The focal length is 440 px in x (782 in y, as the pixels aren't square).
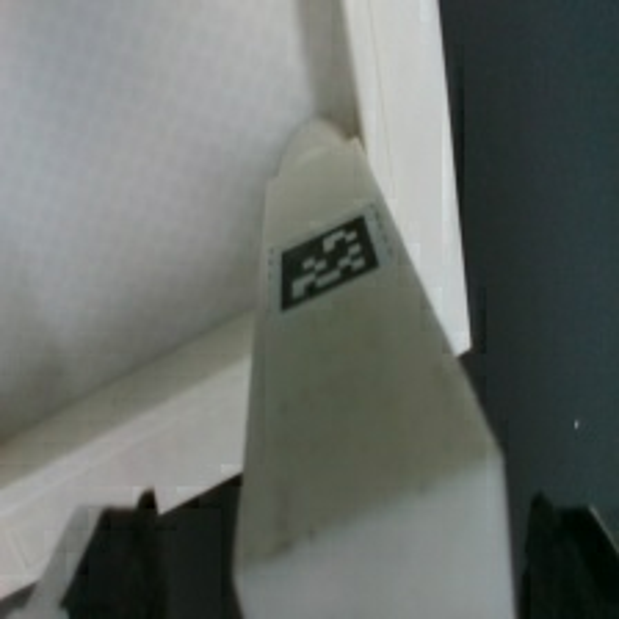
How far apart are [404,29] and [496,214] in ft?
0.241

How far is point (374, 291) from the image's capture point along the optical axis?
3.17 inches

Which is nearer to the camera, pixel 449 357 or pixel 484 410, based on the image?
pixel 449 357

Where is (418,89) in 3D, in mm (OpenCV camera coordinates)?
(34, -40, 143)

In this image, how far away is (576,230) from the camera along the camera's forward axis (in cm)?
19.0

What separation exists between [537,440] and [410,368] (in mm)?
183

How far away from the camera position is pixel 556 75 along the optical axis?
0.569 ft

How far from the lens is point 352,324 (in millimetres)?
76

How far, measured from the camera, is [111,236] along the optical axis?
0.177 meters

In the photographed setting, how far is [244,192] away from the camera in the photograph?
176 millimetres

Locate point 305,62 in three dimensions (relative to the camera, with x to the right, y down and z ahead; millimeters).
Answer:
(-3, -52, 165)

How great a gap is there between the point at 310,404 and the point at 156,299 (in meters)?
0.136

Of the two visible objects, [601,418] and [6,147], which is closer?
[6,147]

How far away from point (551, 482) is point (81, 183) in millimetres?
230

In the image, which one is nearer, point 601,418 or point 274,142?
point 274,142

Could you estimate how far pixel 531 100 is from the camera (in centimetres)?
17.5

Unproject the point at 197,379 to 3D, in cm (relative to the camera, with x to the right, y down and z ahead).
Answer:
(-4.5, 1.6, 16.8)

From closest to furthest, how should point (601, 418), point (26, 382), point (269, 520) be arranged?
point (269, 520), point (26, 382), point (601, 418)

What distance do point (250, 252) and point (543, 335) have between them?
135 millimetres

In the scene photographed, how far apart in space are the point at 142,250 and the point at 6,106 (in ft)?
0.182

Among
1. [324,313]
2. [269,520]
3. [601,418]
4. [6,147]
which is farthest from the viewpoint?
[601,418]

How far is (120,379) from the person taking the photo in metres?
0.191

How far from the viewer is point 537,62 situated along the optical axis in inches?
6.77
